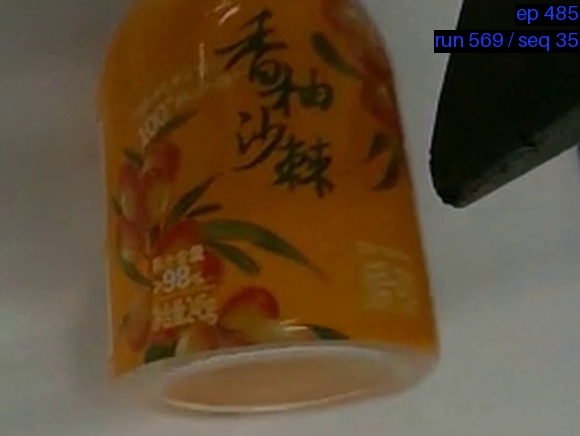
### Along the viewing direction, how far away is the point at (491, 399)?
about 9.3 inches

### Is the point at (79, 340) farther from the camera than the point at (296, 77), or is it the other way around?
the point at (79, 340)

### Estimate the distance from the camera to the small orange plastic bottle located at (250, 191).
about 5.7 inches

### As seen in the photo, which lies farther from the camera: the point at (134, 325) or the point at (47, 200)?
the point at (47, 200)

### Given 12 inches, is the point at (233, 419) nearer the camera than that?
yes

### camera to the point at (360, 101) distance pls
about 6.2 inches

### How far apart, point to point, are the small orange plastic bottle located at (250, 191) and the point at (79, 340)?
about 2.8 inches

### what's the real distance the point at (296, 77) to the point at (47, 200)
about 2.9 inches

